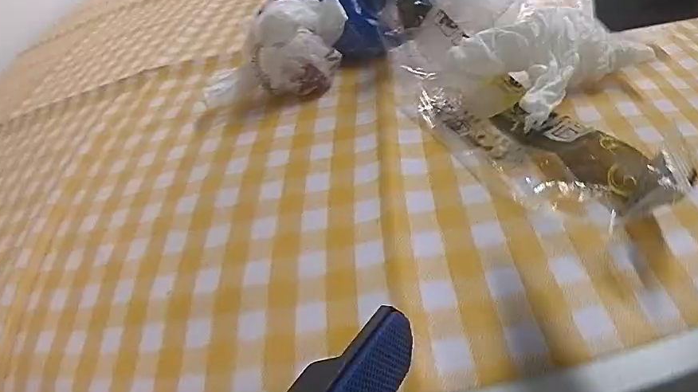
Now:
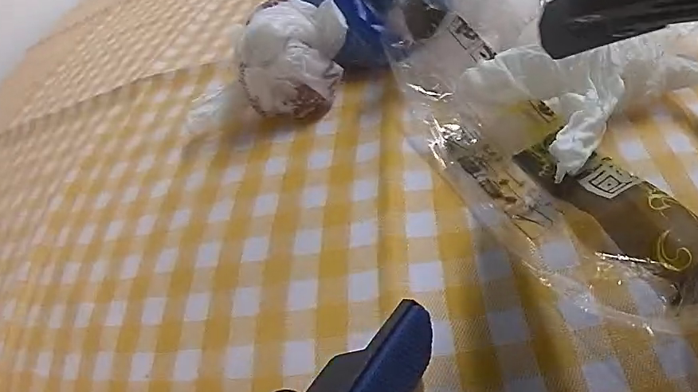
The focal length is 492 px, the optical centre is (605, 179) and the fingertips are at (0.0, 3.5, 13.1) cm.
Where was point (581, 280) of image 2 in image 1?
[547, 199]
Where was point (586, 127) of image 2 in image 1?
[548, 88]
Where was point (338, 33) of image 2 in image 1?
[339, 23]
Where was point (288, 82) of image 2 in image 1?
[296, 61]
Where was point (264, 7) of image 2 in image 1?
out of view
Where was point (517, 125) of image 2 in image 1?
[492, 96]
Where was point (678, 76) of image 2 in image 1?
[625, 56]
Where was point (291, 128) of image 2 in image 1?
[295, 103]
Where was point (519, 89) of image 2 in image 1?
[495, 62]
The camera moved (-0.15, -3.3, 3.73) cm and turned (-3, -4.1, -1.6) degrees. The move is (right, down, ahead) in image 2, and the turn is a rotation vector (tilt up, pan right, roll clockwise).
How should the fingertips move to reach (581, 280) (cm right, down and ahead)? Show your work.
Same point in image 1: (547, 199)
Lens distortion: small
Without the rotation = (547, 199) rotated by (3, 4.1, 1.6) degrees = (582, 172)
Disparity in y = 172 − 280 = -108 px
Pixels from centre = 172 − 179 = -7 px
Depth = (focal length × move down − pixels from centre × move ahead) / disparity = (492 × (-3.3) − (-7) × 3.73) / (-108) = (-1623.6 − (-26.11)) / (-108) = -1597.49 / (-108) = 14.8 cm
Right of the camera = (x − centre x) × depth / focal length = (581 − 605) × 14.8 / 492 = -0.7 cm
Down from the camera = (y − centre y) × depth / focal length = (280 − 179) × 14.8 / 492 = 3.0 cm
Offset = (right, down, depth) − fingertips = (-0.7, 3.0, 14.8) − (0.0, 3.5, 13.1) = (-0.7, -0.5, 1.7) cm
Between the fingers? no
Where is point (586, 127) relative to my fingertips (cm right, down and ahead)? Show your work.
Same point in image 1: (548, 88)
Lens distortion: small
Without the rotation = (548, 88) rotated by (3, 4.1, 1.6) degrees = (586, 61)
Disparity in y = 61 − 127 = -66 px
Pixels from centre = 61 − 179 = -118 px
Depth = (focal length × move down − pixels from centre × move ahead) / disparity = (492 × (-3.3) − (-118) × 3.73) / (-66) = (-1623.6 − (-440.14)) / (-66) = -1183.46 / (-66) = 17.9 cm
Right of the camera = (x − centre x) × depth / focal length = (586 − 605) × 17.9 / 492 = -0.7 cm
Down from the camera = (y − centre y) × depth / focal length = (127 − 179) × 17.9 / 492 = -1.9 cm
Offset = (right, down, depth) − fingertips = (-0.7, -1.9, 17.9) − (0.0, 3.5, 13.1) = (-0.7, -5.4, 4.8) cm
Between the fingers? no
